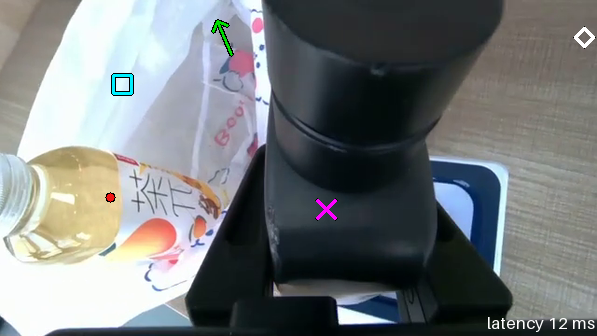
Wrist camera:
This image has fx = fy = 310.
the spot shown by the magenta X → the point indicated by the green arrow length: 30 centimetres
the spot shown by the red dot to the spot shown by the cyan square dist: 15 centimetres
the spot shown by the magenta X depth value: 7 centimetres
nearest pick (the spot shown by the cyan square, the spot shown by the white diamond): the spot shown by the white diamond
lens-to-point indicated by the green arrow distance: 31 centimetres
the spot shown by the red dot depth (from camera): 16 centimetres
